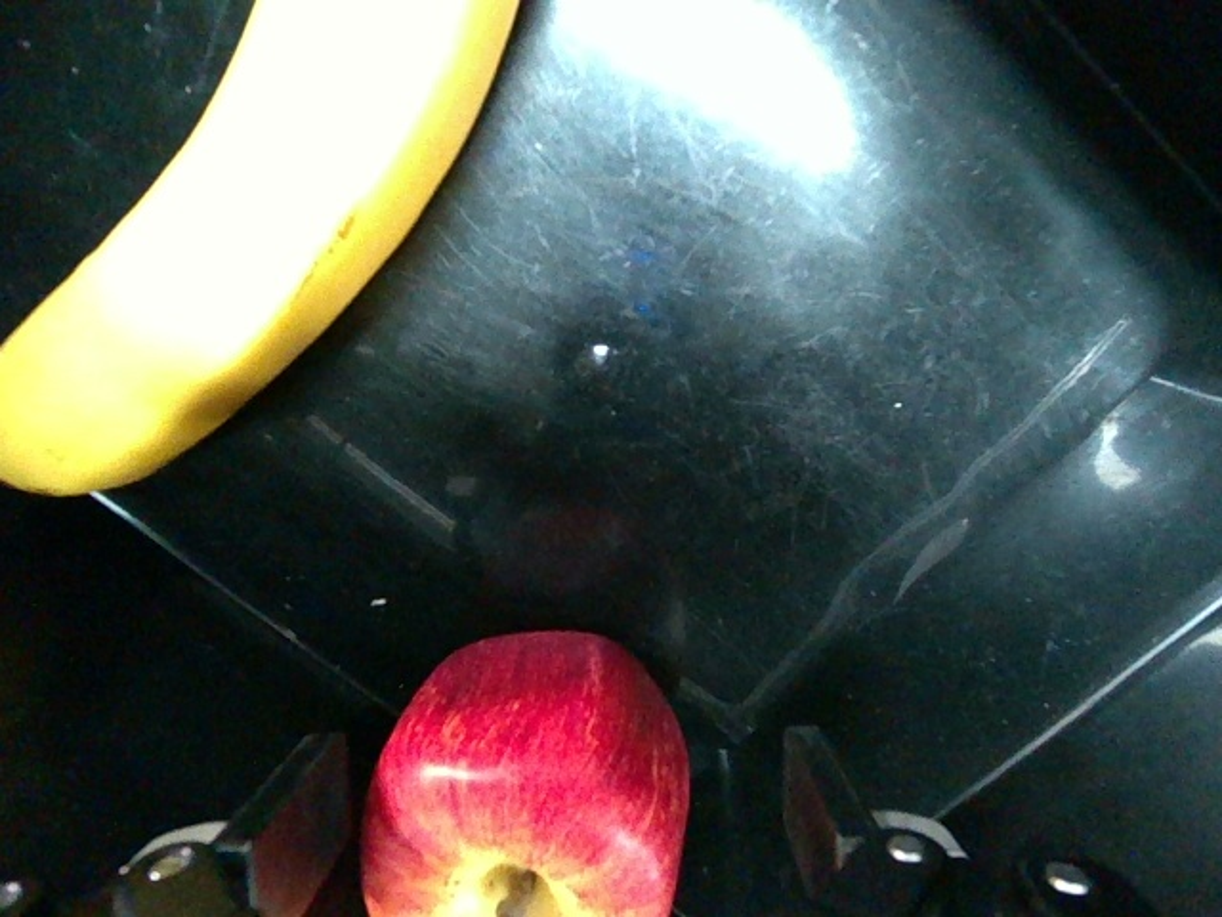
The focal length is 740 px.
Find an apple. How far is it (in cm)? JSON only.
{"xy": [527, 784], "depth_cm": 13.8}
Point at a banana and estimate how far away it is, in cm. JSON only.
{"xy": [247, 247], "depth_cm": 12.8}
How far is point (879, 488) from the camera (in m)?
0.174
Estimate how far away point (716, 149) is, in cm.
15.2
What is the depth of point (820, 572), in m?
0.182
